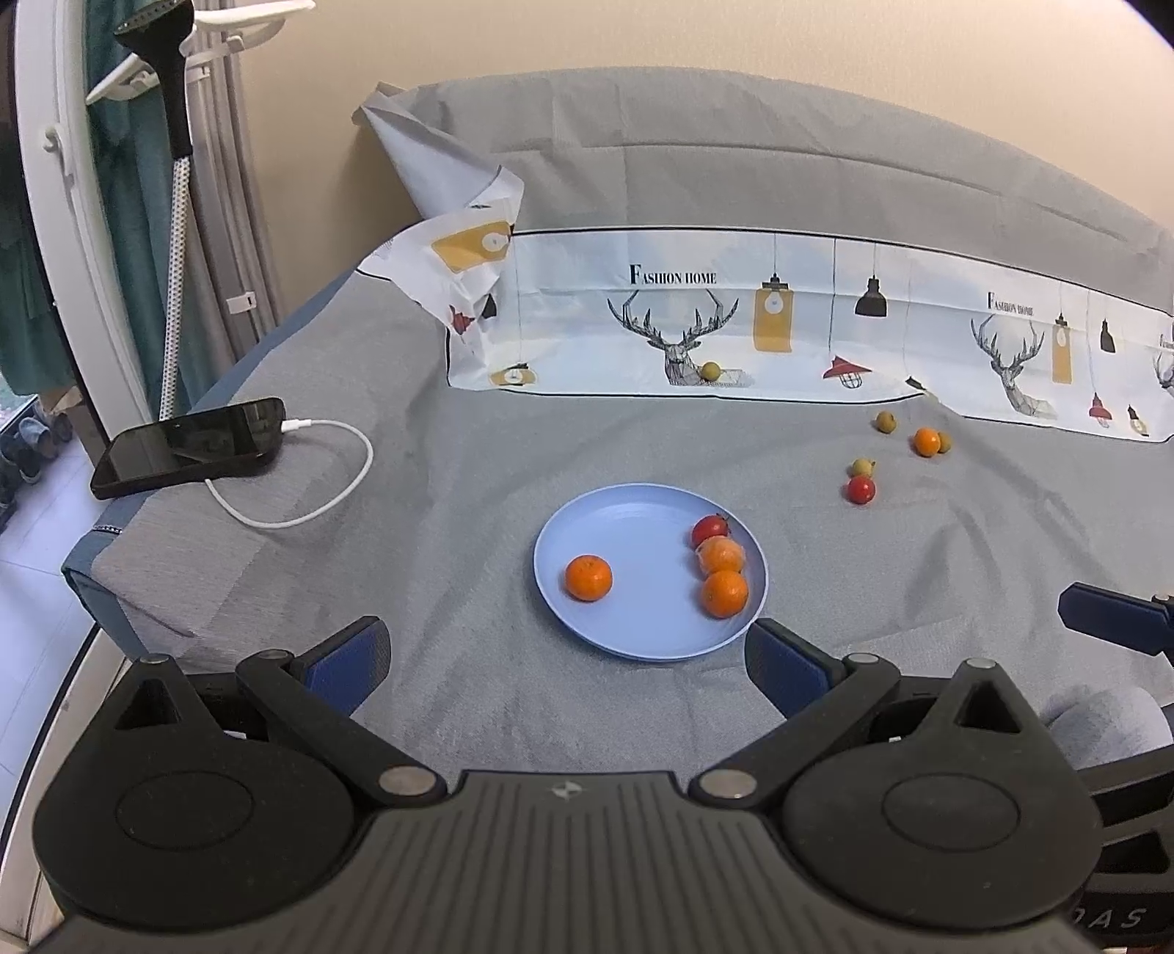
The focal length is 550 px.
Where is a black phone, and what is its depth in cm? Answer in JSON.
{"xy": [238, 439], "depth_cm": 32.6}
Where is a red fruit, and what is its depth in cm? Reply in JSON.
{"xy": [715, 525], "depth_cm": 47.2}
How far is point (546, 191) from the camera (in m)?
0.68
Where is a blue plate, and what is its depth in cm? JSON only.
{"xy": [650, 617], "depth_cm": 42.3}
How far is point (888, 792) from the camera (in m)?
0.05
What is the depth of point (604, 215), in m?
0.69
